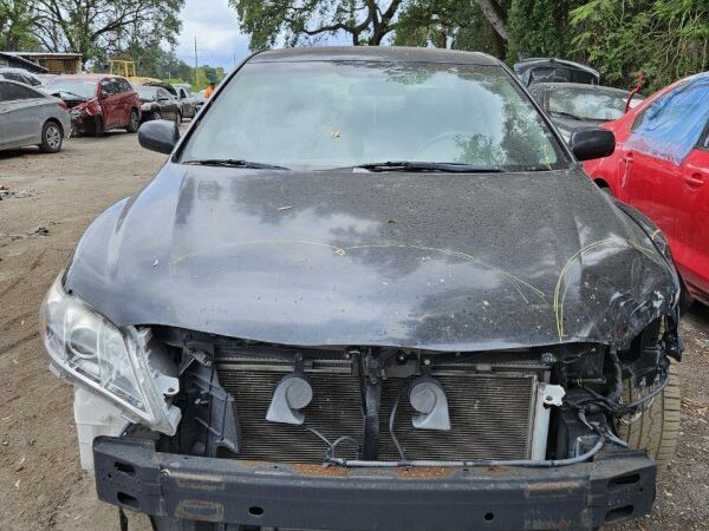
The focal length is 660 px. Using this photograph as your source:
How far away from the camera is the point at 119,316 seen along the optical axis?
1835 mm

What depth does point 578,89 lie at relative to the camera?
30.4 feet

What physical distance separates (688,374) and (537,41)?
15681 mm

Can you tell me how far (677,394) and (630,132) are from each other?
3.14 m

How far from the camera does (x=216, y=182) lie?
100 inches

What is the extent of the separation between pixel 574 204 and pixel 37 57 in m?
28.4

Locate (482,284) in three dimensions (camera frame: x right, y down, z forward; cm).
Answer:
(37, 6, 190)

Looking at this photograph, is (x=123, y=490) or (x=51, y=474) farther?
(x=51, y=474)

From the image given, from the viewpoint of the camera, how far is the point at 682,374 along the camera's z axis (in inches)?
146

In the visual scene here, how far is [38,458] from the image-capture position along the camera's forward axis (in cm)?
283

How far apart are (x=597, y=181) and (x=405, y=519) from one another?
4452 millimetres

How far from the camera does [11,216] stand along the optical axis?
7.29m

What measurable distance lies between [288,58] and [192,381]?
2.12 meters

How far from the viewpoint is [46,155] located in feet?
42.1

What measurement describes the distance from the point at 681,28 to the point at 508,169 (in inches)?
397

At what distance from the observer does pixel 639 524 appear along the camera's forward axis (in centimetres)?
250

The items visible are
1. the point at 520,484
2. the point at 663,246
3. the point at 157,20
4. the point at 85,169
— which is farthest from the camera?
the point at 157,20

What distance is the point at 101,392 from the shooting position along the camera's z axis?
1788 mm

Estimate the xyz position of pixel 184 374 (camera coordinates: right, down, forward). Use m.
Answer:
(-0.49, 0.32, 1.92)

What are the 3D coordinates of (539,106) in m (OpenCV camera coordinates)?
(0.90, -0.77, 3.22)

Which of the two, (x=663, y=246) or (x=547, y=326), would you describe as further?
(x=663, y=246)

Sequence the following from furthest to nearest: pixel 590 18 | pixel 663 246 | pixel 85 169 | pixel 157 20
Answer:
pixel 157 20, pixel 590 18, pixel 85 169, pixel 663 246

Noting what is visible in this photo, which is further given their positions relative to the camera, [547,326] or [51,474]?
[51,474]
